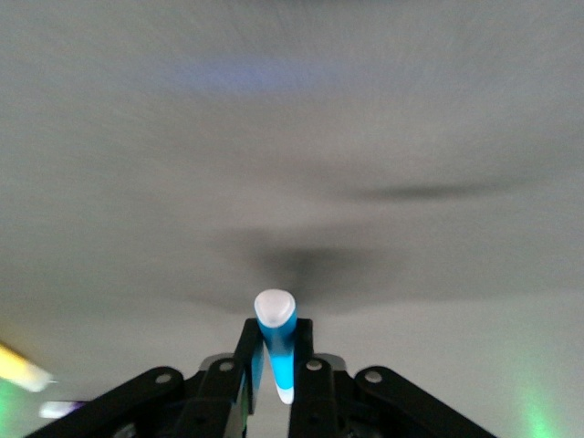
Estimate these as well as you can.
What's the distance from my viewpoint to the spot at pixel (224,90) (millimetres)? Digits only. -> 85
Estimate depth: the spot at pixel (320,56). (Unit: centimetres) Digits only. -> 7.8
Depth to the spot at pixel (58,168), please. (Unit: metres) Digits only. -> 0.108
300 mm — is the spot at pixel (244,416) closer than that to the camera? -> yes
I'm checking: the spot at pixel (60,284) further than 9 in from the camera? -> no
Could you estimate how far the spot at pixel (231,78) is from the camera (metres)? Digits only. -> 0.083
